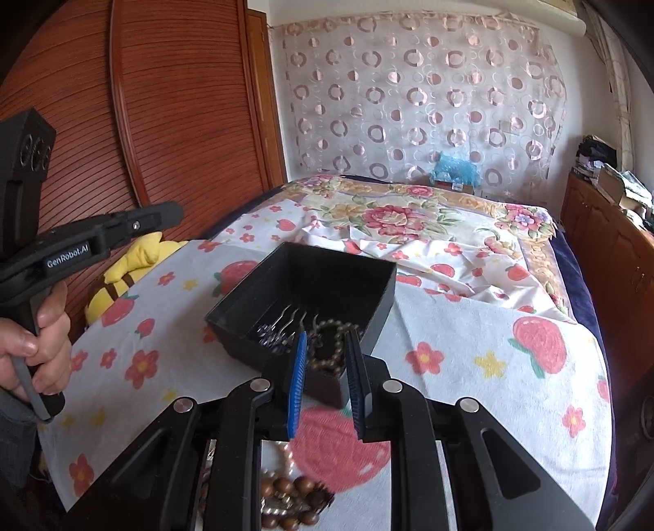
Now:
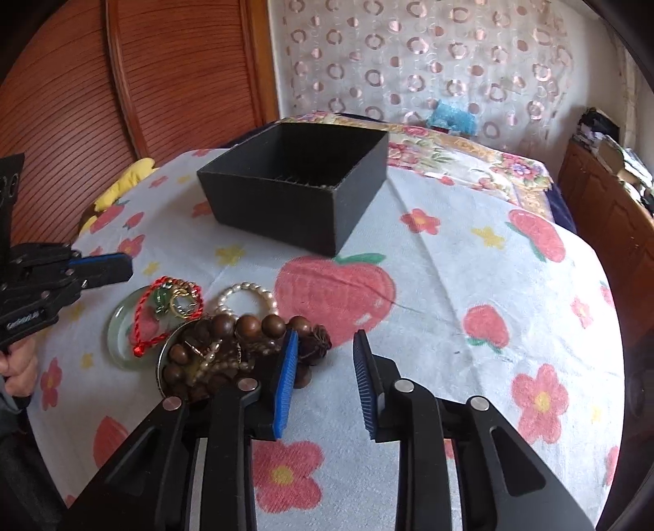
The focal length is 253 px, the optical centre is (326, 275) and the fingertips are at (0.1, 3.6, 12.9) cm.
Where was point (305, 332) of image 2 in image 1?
[312, 488]
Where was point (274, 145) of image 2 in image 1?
[279, 267]
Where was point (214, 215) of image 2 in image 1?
[224, 348]
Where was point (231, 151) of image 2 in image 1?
[235, 288]
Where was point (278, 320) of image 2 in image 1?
[287, 482]
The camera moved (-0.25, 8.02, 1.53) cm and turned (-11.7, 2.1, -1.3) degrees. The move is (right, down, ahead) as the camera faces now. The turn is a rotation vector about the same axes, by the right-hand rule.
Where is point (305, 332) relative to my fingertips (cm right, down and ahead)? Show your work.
Same point in image 1: (312, 488)
Lens distortion: too large to triangulate
Depth ≈ 13.0 cm
Right of the camera = (x - centre x) * depth / focal length = (305 - 326) * 13.0 / 253 = -1.1 cm
Down from the camera = (y - centre y) * depth / focal length = (332 - 275) * 13.0 / 253 = 2.9 cm
Offset = (right, down, depth) - fingertips = (-1.1, 2.9, 13.0) - (0.1, 3.6, 12.9) = (-1.2, -0.7, 0.1) cm
Between the fingers? yes
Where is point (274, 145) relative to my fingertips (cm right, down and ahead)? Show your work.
Same point in image 1: (279, 267)
Lens distortion: too large to triangulate
Depth ≈ 24.9 cm
Right of the camera ≈ -5.8 cm
Down from the camera ≈ -14.4 cm
Offset = (right, down, depth) - fingertips = (-5.8, -14.4, 24.9) - (0.1, 3.6, 12.9) = (-5.9, -18.0, 12.0) cm
Between the fingers? no
